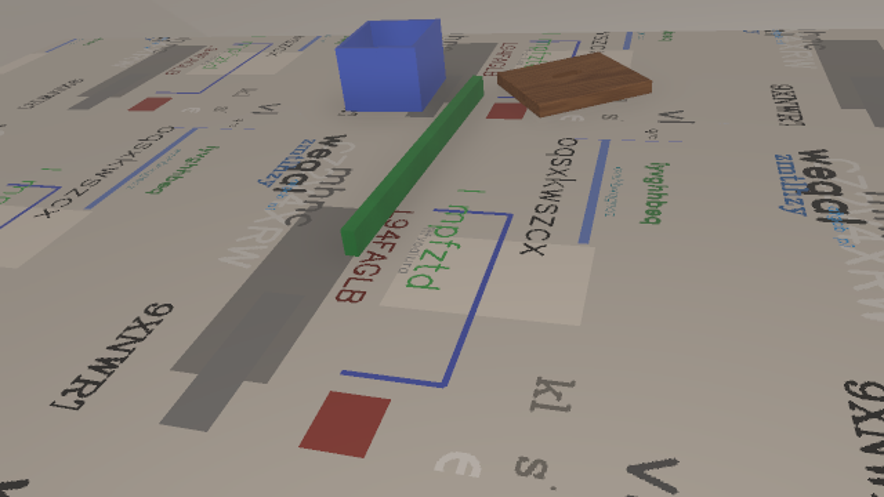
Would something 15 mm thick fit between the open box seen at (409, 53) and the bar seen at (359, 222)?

Yep.

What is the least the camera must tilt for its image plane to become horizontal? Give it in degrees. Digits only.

57

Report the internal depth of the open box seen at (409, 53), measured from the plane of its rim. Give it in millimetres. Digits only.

52

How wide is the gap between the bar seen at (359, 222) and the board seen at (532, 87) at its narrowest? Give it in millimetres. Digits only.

20

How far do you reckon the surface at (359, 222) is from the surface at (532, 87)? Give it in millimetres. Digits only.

246

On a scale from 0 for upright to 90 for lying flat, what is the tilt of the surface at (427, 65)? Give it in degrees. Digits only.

0

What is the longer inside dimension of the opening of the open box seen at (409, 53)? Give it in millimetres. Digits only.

73

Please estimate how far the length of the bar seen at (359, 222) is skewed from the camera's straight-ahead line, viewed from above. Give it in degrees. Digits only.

23

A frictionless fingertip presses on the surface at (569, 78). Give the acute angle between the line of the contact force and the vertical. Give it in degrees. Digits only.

2

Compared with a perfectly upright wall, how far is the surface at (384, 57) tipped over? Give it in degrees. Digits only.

0

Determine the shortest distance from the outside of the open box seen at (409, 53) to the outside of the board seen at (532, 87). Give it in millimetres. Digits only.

52

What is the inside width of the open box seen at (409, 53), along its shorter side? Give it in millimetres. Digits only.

62

